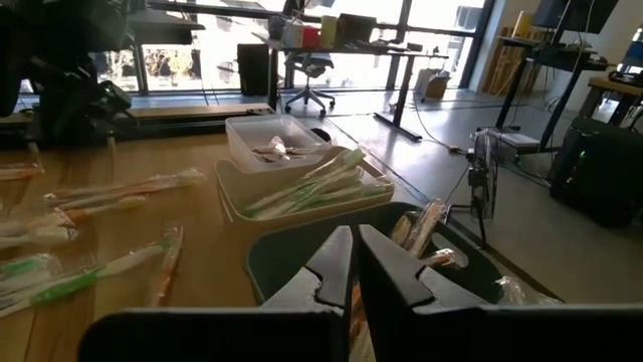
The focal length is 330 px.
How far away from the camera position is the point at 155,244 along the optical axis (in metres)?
0.36

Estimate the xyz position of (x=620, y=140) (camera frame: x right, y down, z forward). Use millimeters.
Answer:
(1863, -265, 2064)

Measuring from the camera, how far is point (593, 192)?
7.260 ft

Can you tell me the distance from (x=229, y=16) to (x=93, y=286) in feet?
11.22

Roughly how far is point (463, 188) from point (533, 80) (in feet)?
9.80

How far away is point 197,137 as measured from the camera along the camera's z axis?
645mm

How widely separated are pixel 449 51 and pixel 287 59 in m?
2.59

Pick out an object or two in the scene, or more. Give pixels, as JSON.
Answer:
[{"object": "grey bin", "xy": [403, 246]}]

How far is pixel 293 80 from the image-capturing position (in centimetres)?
373.7

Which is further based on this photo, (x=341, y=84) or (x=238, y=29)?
(x=341, y=84)

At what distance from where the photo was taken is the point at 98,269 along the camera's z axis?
1.043 feet

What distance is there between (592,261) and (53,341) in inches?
90.13

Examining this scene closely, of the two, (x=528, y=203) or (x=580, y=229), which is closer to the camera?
(x=580, y=229)

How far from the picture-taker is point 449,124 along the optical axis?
11.864 ft

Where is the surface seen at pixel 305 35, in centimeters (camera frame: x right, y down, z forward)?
(-15.0, -98.9, 220.7)

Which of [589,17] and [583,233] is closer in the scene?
[583,233]

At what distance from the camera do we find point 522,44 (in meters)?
2.78

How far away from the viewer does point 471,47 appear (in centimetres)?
482.2
